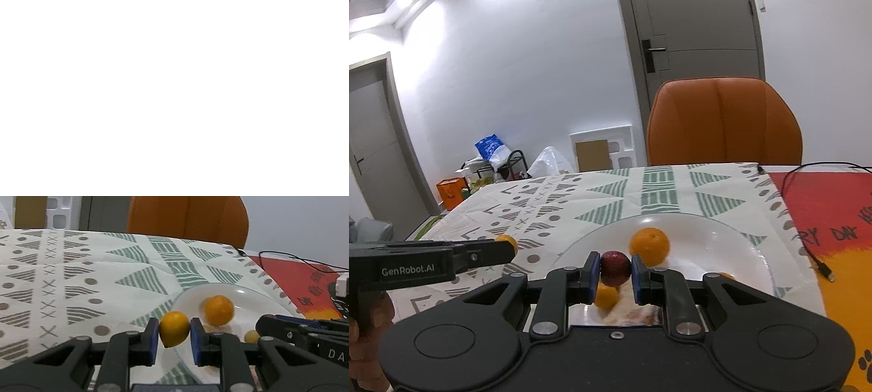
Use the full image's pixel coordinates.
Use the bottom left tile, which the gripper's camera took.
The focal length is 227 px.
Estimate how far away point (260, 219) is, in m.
1.17
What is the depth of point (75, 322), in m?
0.23
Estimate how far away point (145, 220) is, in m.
0.65
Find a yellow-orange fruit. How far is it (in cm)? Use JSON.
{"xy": [174, 329], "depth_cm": 13.8}
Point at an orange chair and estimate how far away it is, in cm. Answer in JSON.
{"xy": [189, 204], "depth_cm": 78.3}
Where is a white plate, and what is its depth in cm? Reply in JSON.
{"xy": [254, 296], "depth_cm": 33.1}
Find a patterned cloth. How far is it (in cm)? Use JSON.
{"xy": [56, 279], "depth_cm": 29.1}
